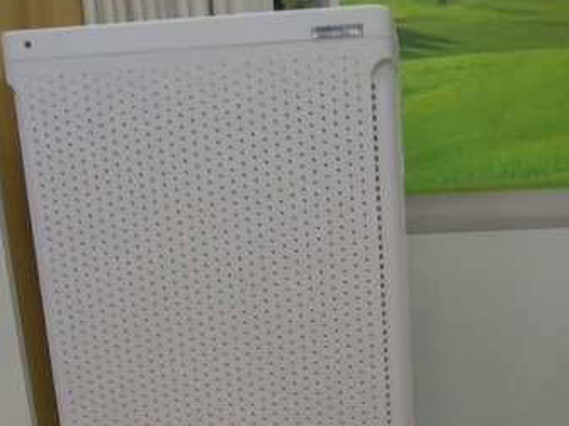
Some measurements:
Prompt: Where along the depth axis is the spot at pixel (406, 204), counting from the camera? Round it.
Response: 57 in

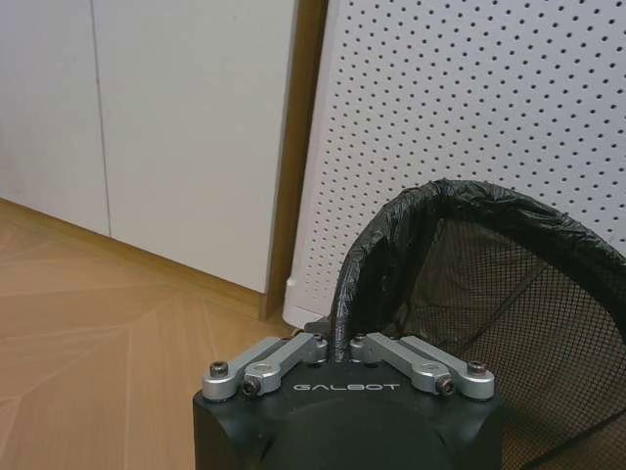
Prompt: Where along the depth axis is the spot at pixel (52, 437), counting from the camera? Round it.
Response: 20 in

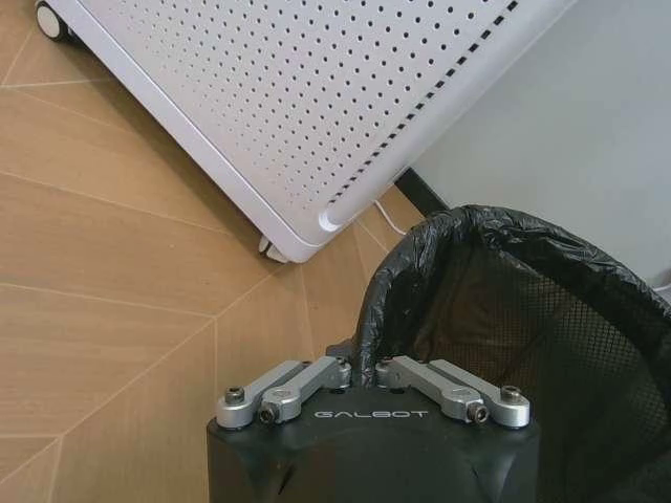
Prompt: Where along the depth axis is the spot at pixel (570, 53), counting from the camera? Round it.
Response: 30 in

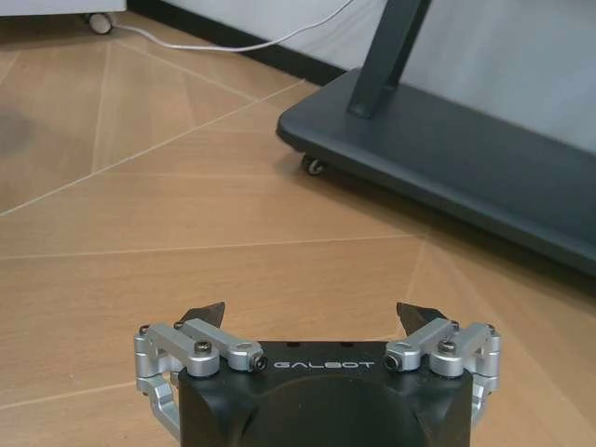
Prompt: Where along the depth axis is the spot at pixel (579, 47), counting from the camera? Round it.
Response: 27 in

